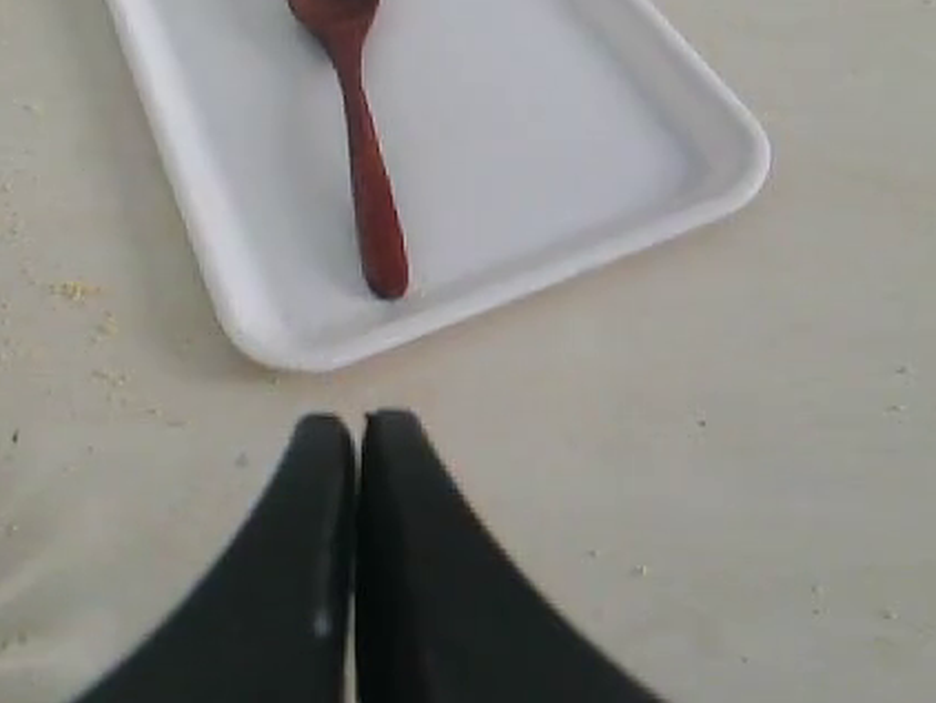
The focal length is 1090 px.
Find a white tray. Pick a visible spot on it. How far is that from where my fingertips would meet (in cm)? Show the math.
Where the fingertips would meet: pixel (358, 491), depth ≈ 12.0 cm
White tray: pixel (557, 134), depth ≈ 40.2 cm
Ahead = object depth - fingertip depth = 40.2 - 12.0 = 28.2 cm
Right of the fingertips ≈ 7.2 cm
Down from the fingertips ≈ -5.6 cm
Straight-line distance = sqrt(ahead^2 + right^2 + down^2) = sqrt(28.2^2 + 7.2^2 + (-5.6)^2) = 29.6 cm
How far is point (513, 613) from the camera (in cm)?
7.8
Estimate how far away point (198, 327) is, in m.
0.371
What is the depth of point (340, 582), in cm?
8.4
